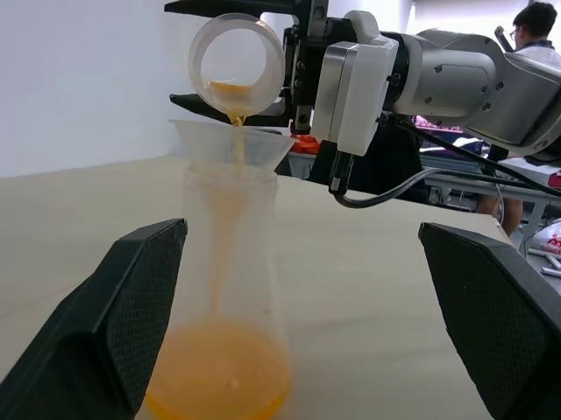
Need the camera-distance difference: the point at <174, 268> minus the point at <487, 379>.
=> roughly 2.3 cm
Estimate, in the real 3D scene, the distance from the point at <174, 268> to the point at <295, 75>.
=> roughly 13.4 cm
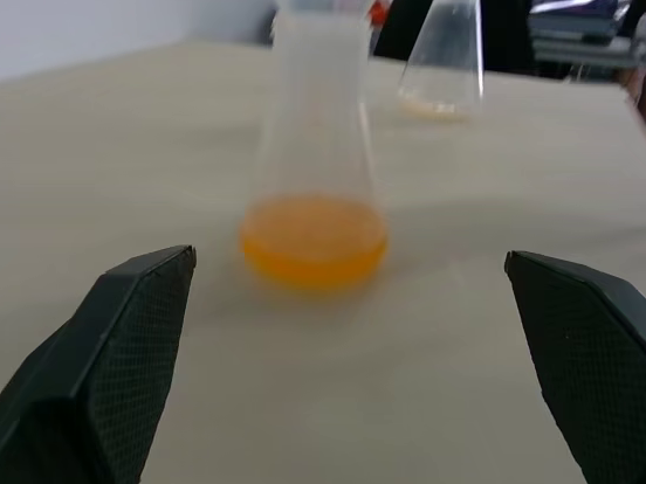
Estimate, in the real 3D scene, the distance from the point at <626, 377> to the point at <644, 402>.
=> roughly 0.4 cm
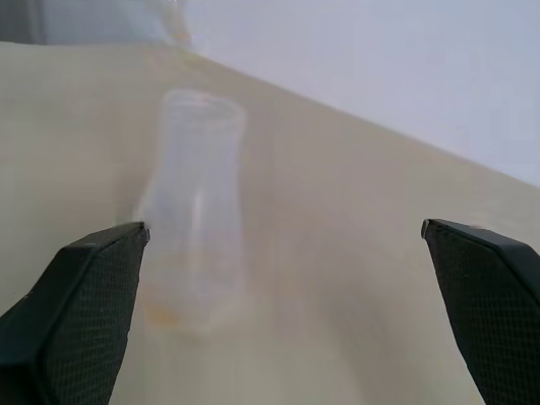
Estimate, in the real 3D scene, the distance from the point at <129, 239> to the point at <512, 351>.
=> roughly 7.8 cm
